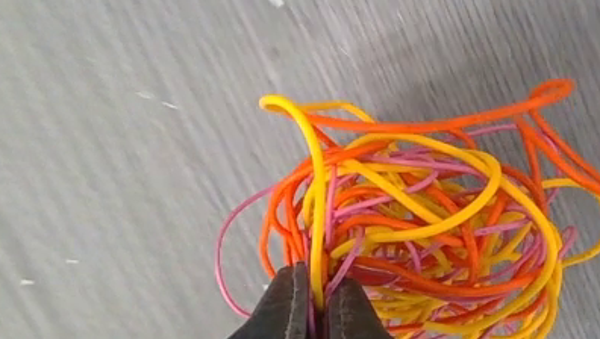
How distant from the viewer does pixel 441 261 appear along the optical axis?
0.495 ft

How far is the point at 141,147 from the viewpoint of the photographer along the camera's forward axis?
0.227 m

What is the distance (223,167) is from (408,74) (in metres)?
0.068

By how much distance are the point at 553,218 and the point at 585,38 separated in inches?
2.08

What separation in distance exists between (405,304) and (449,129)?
5.5 centimetres

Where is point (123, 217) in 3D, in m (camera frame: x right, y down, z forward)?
(-0.063, 0.017, 0.237)

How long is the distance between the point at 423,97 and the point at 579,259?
0.221 feet

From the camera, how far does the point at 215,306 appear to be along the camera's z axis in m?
0.236

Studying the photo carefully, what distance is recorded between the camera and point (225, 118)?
0.215 metres

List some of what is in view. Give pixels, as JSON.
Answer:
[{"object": "cables", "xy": [429, 229]}]

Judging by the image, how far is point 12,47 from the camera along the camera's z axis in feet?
0.756

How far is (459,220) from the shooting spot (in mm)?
142

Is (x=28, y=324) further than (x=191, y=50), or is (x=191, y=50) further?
(x=28, y=324)

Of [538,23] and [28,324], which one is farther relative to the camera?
[28,324]

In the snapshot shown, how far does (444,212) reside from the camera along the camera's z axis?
15.0 cm

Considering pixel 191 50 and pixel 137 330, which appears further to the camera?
pixel 137 330

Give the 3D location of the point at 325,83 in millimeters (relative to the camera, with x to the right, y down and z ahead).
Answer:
(8, -26, 203)

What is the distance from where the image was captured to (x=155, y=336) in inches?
9.74
